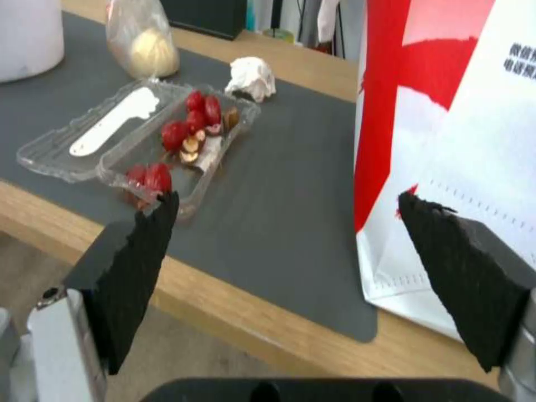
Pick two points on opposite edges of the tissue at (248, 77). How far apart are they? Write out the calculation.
True size ~ 7.9 cm
Edges: (230, 73), (274, 84)
Size in the image = sqrt((274 - 230)**2 + (84 - 73)**2) = 45 px
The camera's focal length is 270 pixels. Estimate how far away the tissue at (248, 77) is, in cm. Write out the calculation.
Distance from the camera = focal length * true size / size in the image = 270 * 7.9 / 45 = 47.4 cm
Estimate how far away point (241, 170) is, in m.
0.33
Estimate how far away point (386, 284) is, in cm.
22.3
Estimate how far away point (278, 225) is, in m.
0.28
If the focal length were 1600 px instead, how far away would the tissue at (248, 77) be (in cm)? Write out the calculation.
Distance from the camera = focal length * true size / size in the image = 1600 * 7.9 / 45 = 280.9 cm
